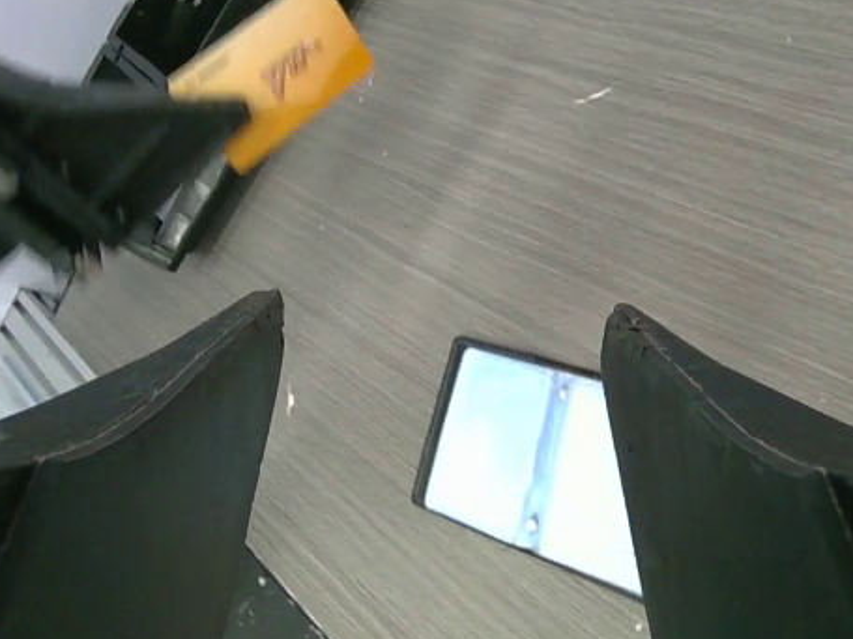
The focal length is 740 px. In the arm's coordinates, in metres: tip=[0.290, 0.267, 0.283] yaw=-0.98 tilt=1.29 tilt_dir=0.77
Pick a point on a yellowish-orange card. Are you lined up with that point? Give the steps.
Yellowish-orange card: pixel (296, 55)
Going straight down, the gripper lands at: (733, 427)
Offset right in the image ≈ -0.135 m
Offset up in the image ≈ 0.158 m
Image right, in the arm's axes = (cos(yaw), sin(yaw)) = (cos(-0.98), sin(-0.98)) = (0.557, -0.830)
Image up, in the arm's axes = (-sin(yaw), cos(yaw)) = (0.830, 0.557)
Move = offset right × image right + offset up × image up = -0.135 × (0.557, -0.830) + 0.158 × (0.830, 0.557) = (0.056, 0.200) m
Goal = tip + move = (0.290, 0.267) + (0.056, 0.200) = (0.346, 0.467) m
Distance to move = √(0.056² + 0.200²) = 0.208 m
Lined up (within 0.02 m)? 0.208 ≥ 0.02, so no
